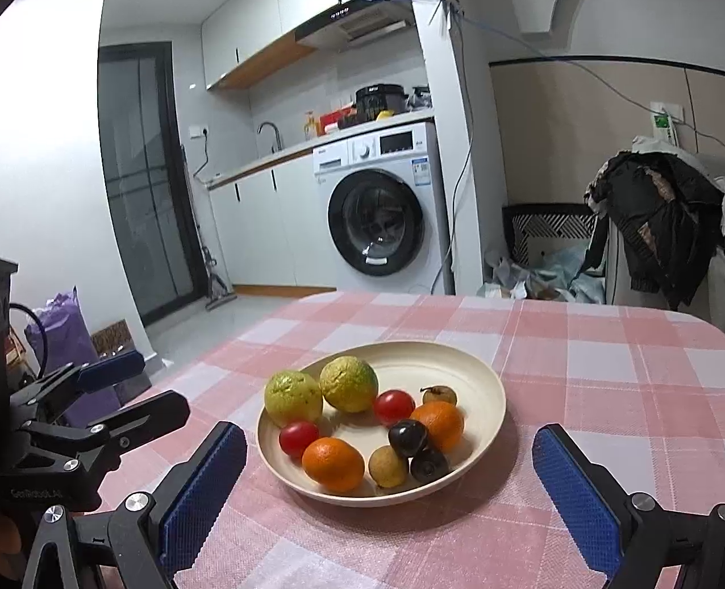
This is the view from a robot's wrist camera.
When you look at this photo, can you tell me which of the two, the spot at (155, 272) or the spot at (175, 444), is positioned farther away from the camera that took it?
=> the spot at (155, 272)
Depth-wise, the spot at (387, 562) or the spot at (603, 319): which comes first?
=> the spot at (387, 562)
Figure out whether the spot at (394, 559) or the spot at (168, 289) is nearer the camera.
=> the spot at (394, 559)
What's the distance from my viewpoint to the spot at (194, 216) (mm)?
=> about 2412 mm
What's the 3D distance the spot at (168, 289) to the spot at (155, 272) (mm)?
=> about 164 mm
